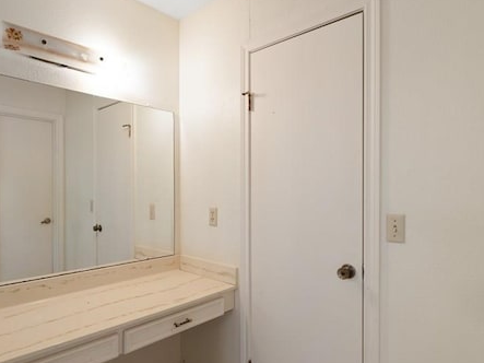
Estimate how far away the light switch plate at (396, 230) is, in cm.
131.2
